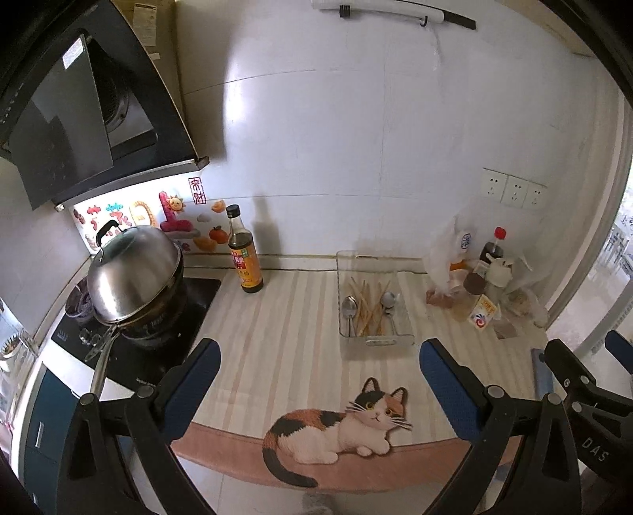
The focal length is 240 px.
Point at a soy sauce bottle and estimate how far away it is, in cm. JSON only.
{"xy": [240, 238], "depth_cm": 55.0}
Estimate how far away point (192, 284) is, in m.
0.674
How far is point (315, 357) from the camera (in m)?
0.499
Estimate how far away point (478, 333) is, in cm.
50.8
